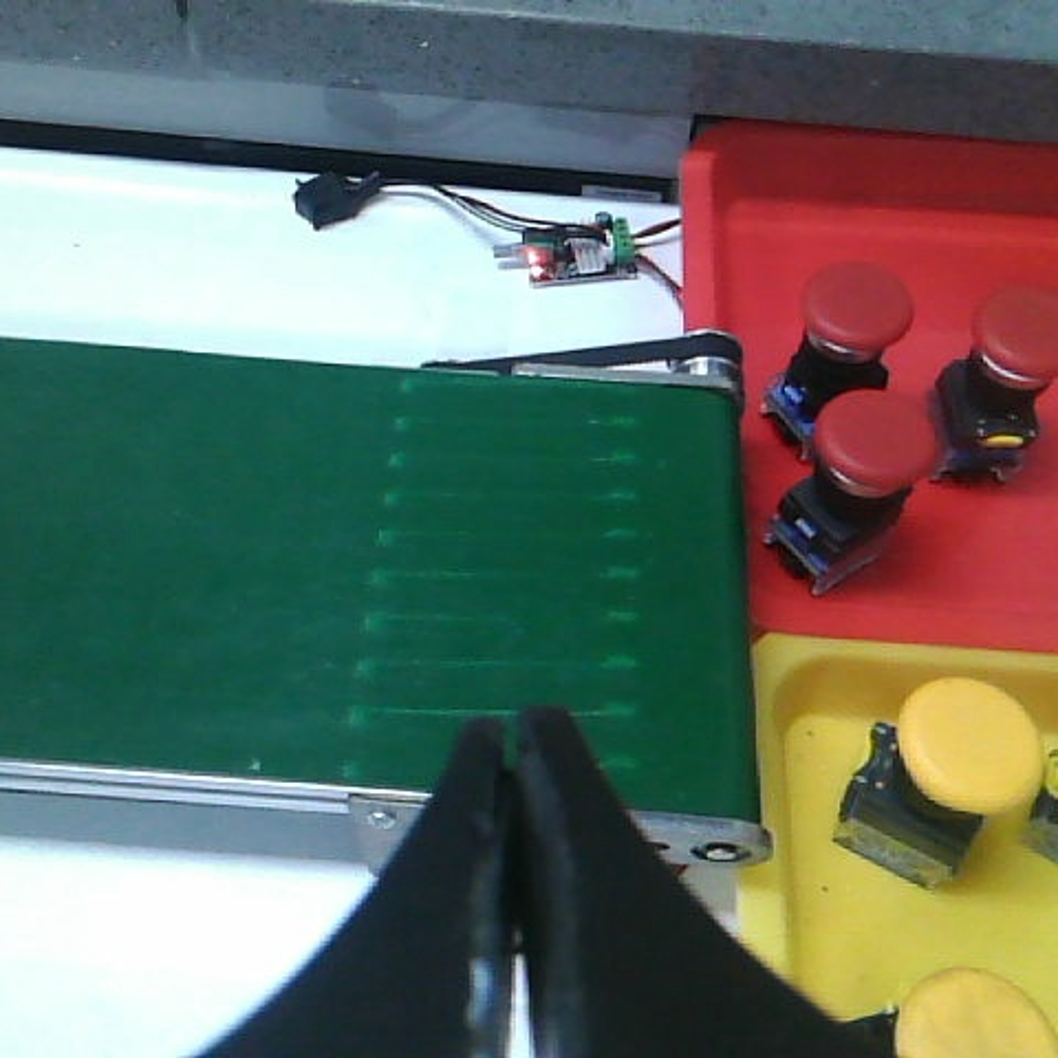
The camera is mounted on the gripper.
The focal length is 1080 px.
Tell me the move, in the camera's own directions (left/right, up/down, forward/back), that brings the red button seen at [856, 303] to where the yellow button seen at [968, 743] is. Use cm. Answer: right: 0.2 cm / down: 13.3 cm / back: 8.4 cm
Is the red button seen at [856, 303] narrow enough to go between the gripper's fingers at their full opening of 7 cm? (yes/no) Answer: yes
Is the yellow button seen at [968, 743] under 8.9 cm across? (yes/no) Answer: yes
